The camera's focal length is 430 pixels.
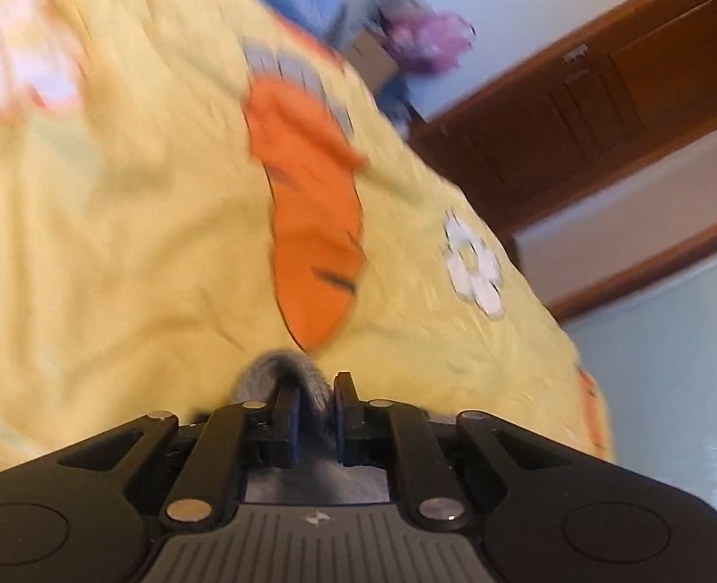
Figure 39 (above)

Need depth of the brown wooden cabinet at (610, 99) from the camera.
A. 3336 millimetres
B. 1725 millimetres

B

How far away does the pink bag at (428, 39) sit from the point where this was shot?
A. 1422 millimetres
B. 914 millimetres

A

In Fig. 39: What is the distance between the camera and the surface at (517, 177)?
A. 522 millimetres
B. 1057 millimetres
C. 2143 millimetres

C

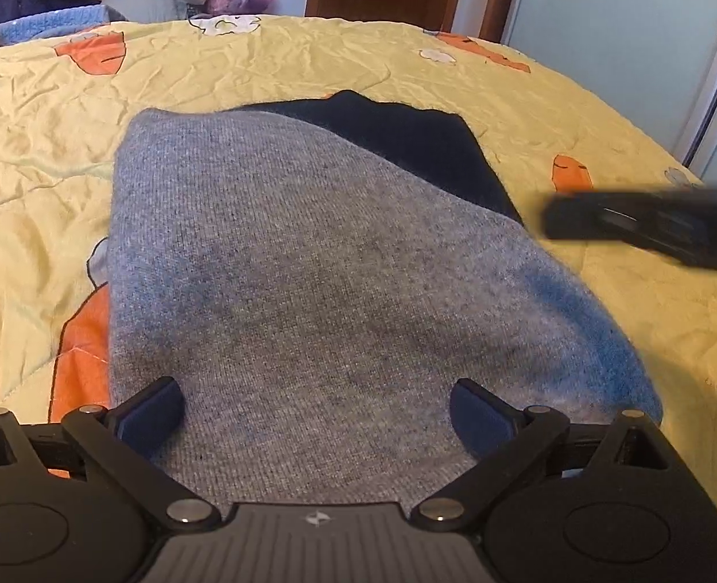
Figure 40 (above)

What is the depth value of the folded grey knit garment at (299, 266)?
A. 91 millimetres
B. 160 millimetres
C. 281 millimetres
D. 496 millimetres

B

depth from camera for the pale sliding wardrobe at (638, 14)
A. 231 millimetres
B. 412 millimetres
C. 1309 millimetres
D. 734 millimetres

D

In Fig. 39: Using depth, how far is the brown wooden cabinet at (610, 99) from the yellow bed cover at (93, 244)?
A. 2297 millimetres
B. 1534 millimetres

A

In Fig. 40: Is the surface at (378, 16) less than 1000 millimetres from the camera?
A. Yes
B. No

B

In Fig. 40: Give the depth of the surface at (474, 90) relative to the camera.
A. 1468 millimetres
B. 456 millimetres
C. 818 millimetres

B

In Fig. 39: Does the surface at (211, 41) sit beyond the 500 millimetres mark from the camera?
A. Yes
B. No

B

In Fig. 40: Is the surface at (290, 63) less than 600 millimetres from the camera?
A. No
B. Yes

B

